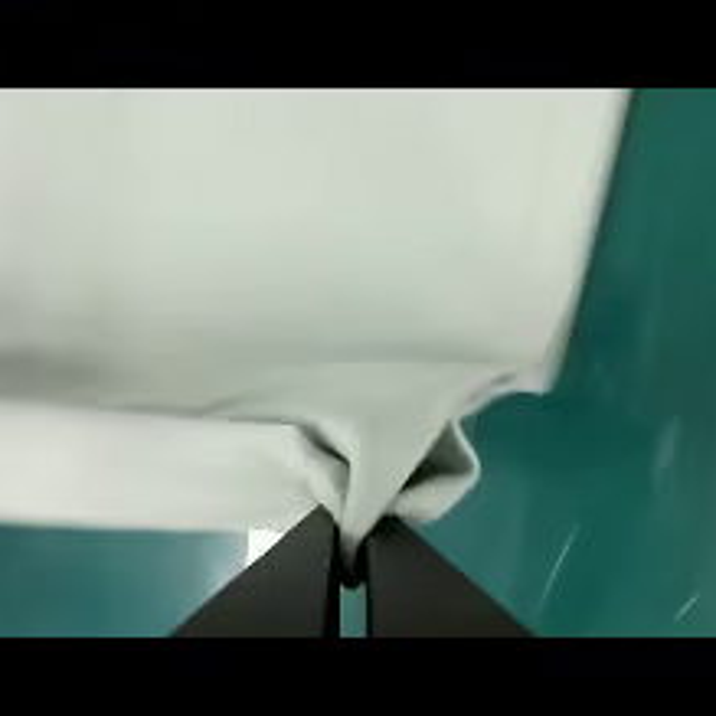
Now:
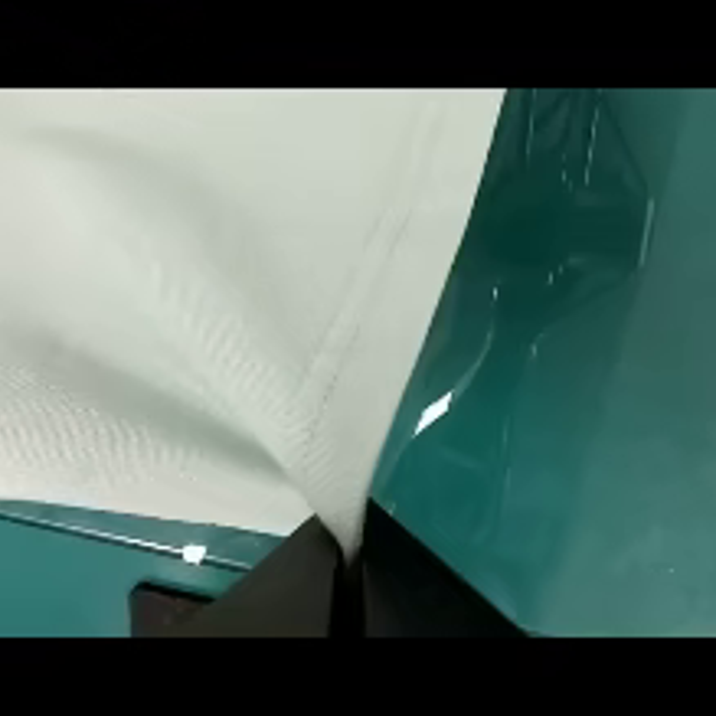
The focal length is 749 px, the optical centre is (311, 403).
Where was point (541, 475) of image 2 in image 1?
out of view
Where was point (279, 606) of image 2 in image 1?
on the gripper
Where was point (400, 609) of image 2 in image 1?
on the gripper
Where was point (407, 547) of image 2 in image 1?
on the gripper
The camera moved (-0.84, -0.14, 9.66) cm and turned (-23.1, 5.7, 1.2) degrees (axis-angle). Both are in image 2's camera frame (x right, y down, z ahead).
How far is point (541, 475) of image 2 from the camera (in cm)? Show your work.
In image 1: out of view, so can't triangulate
Depth by eye: about 28.4 cm
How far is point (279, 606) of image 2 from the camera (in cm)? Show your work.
In image 1: it moves with the camera, so can't triangulate
Depth by eye: about 11.2 cm
